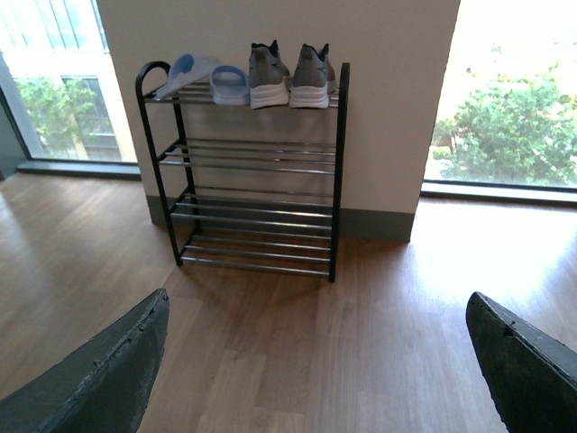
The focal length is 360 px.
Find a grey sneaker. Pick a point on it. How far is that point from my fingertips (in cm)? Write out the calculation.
Where the fingertips would meet: at (316, 301), depth ~ 10.0 cm
Grey sneaker: at (269, 76), depth ~ 74.1 cm
Forward = object depth - fingertip depth = 74.1 - 10.0 = 64.1 cm
Right of the fingertips ~ -4.8 cm
Down from the fingertips ~ -32.1 cm
Straight-line distance = sqrt(forward**2 + right**2 + down**2) = sqrt(64.1**2 + (-4.8)**2 + (-32.1)**2) = 71.8 cm
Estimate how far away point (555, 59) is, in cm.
120.8
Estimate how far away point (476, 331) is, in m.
0.10
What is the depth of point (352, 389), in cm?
76.6
